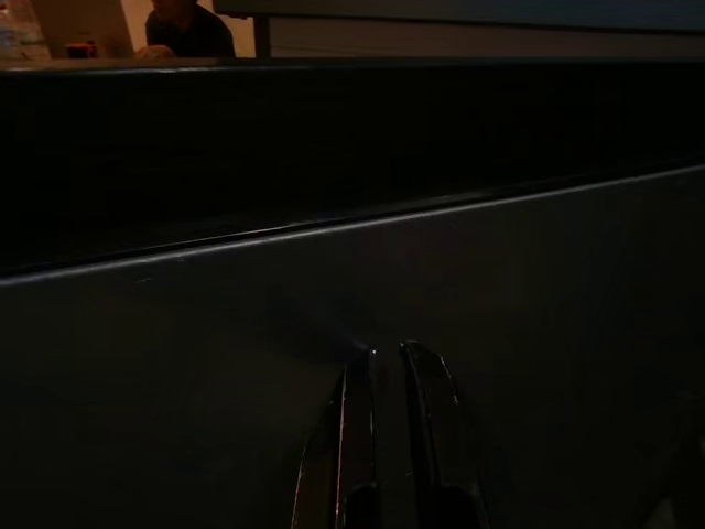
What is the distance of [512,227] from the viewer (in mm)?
134

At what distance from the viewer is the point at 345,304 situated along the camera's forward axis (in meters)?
0.114

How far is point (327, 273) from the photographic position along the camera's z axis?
0.112 meters

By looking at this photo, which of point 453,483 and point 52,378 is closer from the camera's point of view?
point 453,483

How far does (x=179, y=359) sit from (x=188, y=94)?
0.060 metres

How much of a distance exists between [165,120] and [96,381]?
6.0 centimetres

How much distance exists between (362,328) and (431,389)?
3.0cm

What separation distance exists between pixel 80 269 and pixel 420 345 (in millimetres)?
84

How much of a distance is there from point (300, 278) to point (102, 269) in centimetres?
4.3

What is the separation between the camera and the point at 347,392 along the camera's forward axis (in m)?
0.102

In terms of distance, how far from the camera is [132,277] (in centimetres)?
9.7

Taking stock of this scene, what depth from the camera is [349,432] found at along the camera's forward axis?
3.18 inches

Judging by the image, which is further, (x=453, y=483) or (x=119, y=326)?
(x=119, y=326)

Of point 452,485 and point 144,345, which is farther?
point 144,345

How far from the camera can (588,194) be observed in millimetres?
145

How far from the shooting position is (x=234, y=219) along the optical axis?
0.103 m

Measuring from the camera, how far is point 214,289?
0.103 m

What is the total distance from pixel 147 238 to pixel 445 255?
0.250 feet

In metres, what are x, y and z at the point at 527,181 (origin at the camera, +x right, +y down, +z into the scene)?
(0.053, -0.024, 0.136)

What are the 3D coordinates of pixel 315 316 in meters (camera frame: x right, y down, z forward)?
(-0.010, 0.014, 0.112)

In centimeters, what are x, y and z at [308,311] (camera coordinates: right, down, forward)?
(-1.1, 1.3, 11.1)
